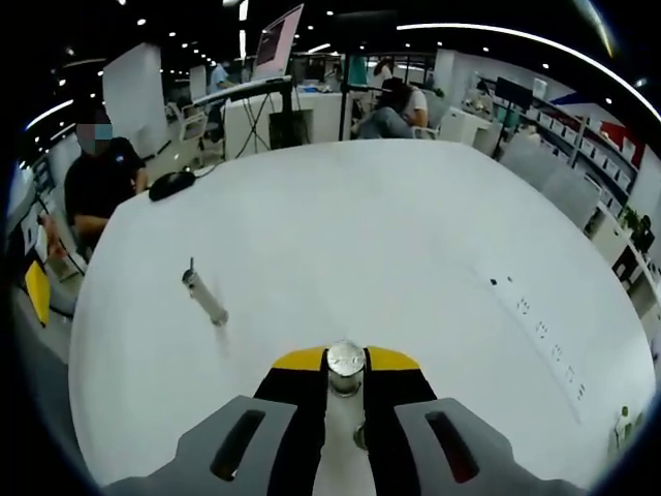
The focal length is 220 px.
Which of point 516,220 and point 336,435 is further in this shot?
point 516,220

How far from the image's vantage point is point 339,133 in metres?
1.650

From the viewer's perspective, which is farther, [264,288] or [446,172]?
[446,172]

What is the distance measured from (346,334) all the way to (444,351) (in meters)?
0.089

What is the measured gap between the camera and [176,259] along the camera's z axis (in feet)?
0.711

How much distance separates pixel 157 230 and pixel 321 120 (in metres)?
1.800

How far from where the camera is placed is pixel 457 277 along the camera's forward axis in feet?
0.737

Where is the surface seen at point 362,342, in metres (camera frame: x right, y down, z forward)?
(0.017, 0.075, 0.170)

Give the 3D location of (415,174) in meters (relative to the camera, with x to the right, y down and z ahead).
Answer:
(0.154, -0.160, 0.412)

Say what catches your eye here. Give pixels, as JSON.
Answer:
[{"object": "person", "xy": [99, 176]}, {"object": "flat white strip", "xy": [537, 331]}]

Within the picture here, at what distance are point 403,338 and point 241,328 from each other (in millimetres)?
142

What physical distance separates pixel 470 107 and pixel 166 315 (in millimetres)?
4905

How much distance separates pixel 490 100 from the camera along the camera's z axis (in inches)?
100.44

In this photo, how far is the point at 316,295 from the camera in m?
0.202

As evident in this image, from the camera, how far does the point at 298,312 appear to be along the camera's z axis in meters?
0.187

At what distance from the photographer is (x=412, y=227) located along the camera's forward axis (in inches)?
11.14

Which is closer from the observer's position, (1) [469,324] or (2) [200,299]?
(2) [200,299]

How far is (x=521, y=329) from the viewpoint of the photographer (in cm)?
17.4
